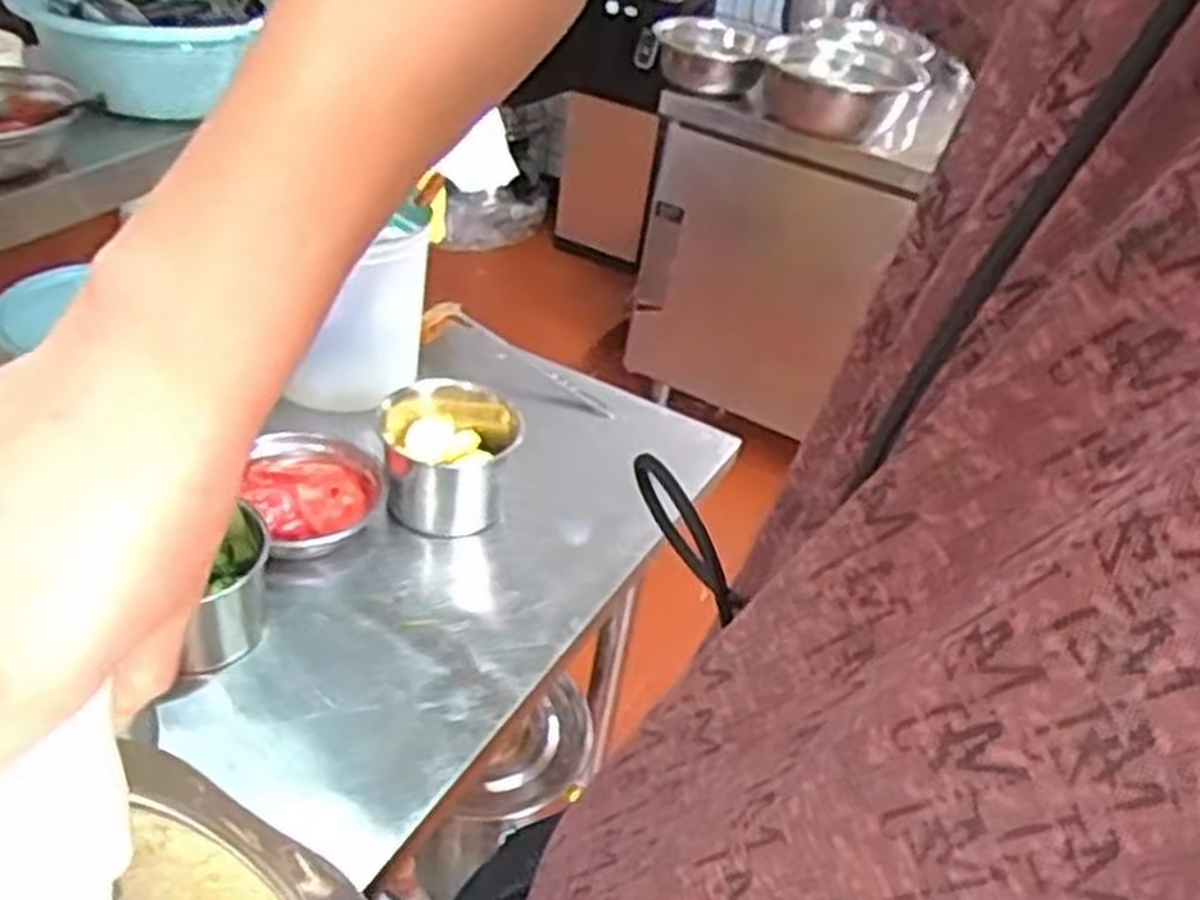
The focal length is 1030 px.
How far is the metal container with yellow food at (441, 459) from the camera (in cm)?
99.3
